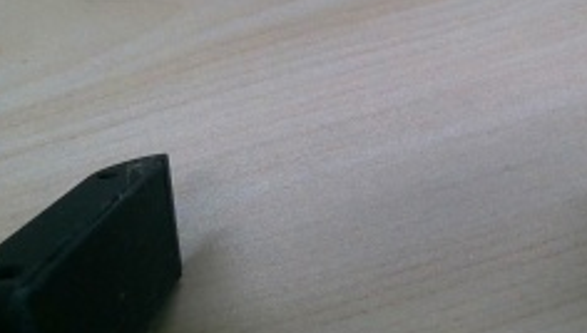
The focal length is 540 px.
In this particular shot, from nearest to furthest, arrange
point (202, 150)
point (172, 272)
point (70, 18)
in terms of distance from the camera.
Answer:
point (172, 272), point (202, 150), point (70, 18)

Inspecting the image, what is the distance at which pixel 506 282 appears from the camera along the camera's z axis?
0.090 meters

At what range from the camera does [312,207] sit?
0.101 m

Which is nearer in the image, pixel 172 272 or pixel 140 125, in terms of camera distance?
pixel 172 272

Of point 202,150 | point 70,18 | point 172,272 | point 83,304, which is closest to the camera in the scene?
point 83,304

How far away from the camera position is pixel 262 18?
123 millimetres

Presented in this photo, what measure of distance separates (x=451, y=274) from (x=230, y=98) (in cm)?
5.7

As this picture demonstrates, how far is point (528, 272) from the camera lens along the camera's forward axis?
0.295 feet

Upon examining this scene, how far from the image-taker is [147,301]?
3.24 inches

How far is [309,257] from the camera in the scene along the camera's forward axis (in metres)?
0.097

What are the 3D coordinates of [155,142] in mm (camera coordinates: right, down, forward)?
(-27, -5, 112)

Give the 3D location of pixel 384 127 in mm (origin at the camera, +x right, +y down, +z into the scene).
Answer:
(18, -8, 107)

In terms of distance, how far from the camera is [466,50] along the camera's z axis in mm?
112

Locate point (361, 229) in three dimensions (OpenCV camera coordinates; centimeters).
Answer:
(1.3, 1.2, 9.8)

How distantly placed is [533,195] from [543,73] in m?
0.029

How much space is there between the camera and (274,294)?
0.094m

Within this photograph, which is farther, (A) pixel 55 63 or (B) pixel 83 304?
(A) pixel 55 63

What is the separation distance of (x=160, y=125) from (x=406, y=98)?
0.050 meters

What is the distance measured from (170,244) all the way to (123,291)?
1.4cm

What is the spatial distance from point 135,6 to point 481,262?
0.095m

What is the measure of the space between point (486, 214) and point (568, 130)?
2.6cm

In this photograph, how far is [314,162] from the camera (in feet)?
0.344

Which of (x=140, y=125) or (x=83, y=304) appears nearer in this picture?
(x=83, y=304)
